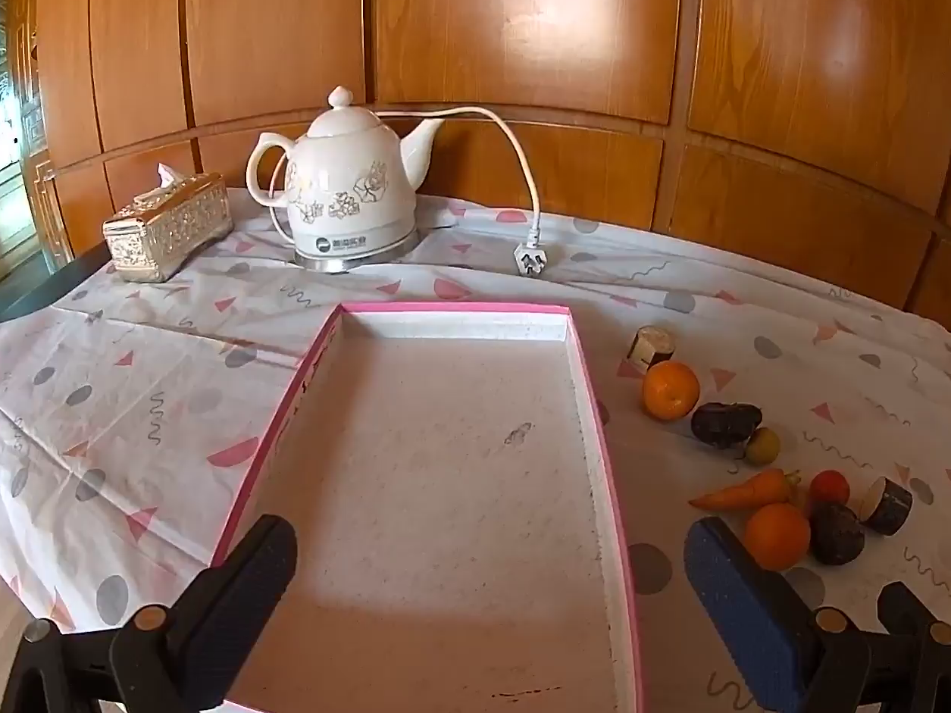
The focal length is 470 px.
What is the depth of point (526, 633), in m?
0.19
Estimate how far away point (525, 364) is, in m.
0.34
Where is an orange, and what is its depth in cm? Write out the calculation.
Location: (672, 385)
Edge pixels: (671, 360), (671, 420)
Span in the image = 420 - 360 = 60 px
True span ~ 4.0 cm
Depth = focal length * true span / span in the image = 470 * 4.0 / 60 = 31.3 cm
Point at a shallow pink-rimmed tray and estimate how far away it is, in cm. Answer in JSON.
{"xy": [457, 604], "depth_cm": 20.2}
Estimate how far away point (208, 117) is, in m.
0.59
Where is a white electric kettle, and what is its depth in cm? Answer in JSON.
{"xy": [351, 176], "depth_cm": 42.7}
